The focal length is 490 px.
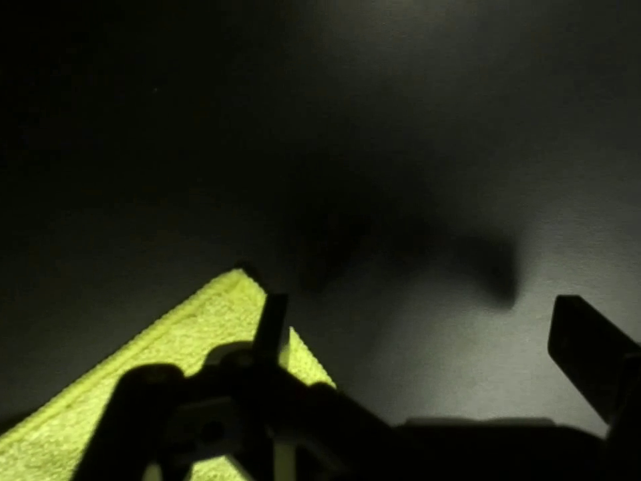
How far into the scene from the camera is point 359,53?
0.565 feet

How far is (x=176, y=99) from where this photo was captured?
176mm

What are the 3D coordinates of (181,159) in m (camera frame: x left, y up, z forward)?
(0.051, 0.029, 0.179)

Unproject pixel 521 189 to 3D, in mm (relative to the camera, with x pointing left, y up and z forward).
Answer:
(-74, 19, 179)

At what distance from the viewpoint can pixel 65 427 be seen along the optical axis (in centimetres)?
19.2

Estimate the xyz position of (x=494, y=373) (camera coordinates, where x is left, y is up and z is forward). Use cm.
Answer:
(-6.9, -5.2, 19.2)

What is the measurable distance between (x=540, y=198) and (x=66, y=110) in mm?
175

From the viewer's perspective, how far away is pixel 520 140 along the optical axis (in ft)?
0.578

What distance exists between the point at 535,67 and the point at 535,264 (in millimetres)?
71

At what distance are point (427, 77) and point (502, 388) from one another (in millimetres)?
123

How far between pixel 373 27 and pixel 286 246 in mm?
83

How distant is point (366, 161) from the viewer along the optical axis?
17.9 cm

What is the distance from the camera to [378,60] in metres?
0.172

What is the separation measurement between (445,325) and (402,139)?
0.073 metres

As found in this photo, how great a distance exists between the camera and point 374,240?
18.4cm

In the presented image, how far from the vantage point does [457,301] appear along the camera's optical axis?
0.187m

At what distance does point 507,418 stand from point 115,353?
156mm

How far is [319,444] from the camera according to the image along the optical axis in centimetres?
8.2
